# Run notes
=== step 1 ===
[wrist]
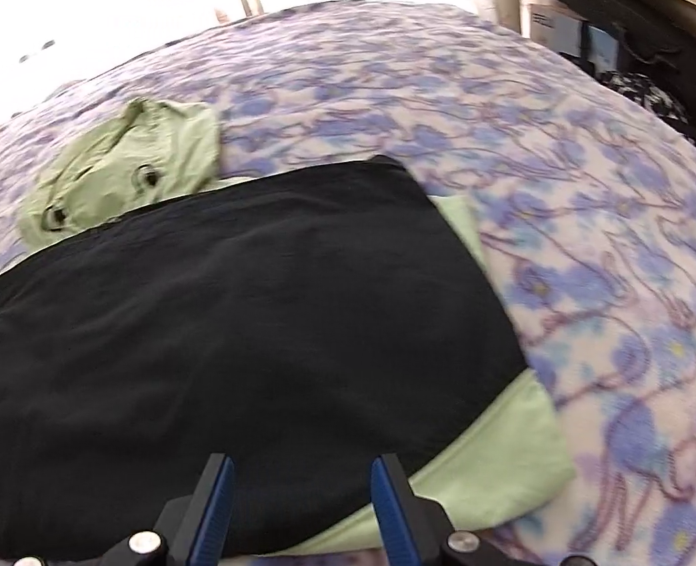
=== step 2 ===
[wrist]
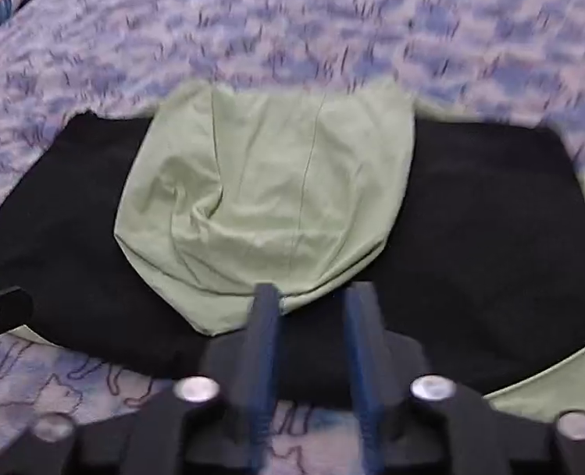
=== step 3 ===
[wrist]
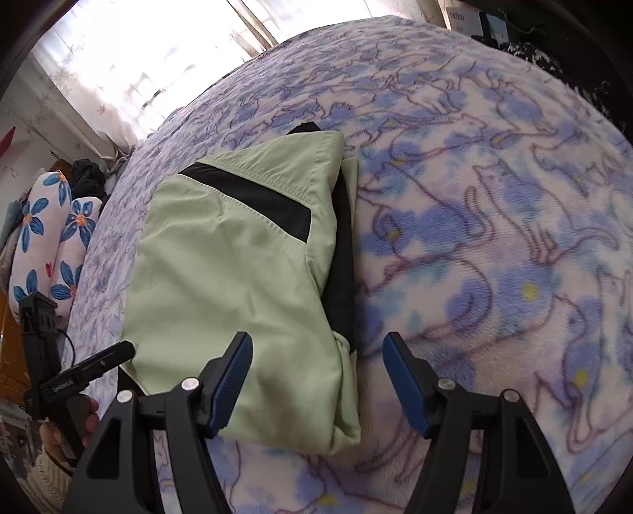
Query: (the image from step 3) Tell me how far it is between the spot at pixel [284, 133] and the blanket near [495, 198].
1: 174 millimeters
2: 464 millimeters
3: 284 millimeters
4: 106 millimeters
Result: 3
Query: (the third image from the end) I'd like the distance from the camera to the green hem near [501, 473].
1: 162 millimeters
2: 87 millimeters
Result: 1
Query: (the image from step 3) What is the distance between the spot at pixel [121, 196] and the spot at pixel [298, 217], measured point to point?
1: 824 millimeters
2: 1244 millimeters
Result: 1
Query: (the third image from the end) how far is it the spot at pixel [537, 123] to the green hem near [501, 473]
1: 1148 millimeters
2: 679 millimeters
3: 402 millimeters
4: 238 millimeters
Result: 3
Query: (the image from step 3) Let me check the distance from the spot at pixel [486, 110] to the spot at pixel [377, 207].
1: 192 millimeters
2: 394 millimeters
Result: 1
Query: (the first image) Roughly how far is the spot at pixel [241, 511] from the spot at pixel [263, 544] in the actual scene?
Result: 19 millimeters
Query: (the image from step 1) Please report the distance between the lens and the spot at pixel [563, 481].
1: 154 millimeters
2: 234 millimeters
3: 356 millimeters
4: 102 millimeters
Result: 1
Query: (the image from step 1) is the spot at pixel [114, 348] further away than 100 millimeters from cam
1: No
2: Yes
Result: 2
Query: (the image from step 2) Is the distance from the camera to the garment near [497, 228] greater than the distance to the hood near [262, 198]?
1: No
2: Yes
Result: 1
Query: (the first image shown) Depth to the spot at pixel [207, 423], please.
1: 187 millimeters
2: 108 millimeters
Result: 1
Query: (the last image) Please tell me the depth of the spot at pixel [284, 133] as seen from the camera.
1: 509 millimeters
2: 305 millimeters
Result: 2
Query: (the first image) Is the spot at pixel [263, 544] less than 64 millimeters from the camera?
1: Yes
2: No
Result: 2
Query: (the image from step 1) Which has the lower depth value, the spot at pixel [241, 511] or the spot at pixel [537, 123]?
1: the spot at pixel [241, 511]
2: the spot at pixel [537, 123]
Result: 1
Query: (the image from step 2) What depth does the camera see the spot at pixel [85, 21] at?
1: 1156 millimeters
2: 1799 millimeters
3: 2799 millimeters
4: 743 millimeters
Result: 4
